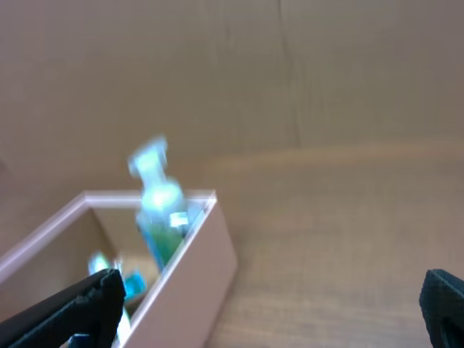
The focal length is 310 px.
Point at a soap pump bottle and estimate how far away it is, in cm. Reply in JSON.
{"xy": [161, 217], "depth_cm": 31.3}
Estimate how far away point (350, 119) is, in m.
0.599
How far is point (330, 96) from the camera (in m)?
0.585
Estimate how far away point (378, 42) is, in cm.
52.1
